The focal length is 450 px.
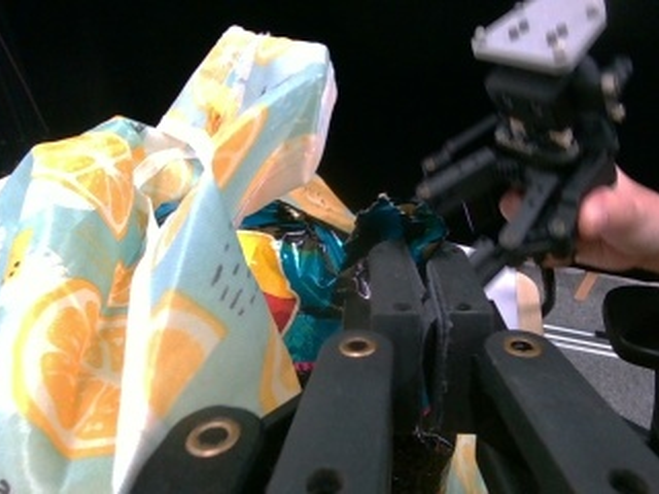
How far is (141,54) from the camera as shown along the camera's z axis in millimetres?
1230

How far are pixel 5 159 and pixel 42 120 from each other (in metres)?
0.142

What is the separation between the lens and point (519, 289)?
1.311 feet

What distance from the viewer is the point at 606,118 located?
213 millimetres

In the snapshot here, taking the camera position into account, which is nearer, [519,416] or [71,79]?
[519,416]

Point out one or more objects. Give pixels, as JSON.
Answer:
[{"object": "bag", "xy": [141, 287]}]

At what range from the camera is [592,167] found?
8.38 inches

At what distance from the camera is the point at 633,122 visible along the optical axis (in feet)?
3.223

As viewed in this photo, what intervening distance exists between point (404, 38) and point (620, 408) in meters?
1.077

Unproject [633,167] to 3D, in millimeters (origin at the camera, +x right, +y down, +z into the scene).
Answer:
(753, -197, 1037)

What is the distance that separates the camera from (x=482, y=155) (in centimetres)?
24.6

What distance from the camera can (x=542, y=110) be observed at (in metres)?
0.212

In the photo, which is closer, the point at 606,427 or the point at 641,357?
the point at 606,427

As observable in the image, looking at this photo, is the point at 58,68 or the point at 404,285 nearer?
the point at 404,285

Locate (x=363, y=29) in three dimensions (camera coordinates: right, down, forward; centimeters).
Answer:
(8.1, -51.0, 103.8)

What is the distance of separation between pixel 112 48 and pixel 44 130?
0.300 meters

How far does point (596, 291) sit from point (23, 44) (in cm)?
180.6

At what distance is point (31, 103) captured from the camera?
4.083 ft
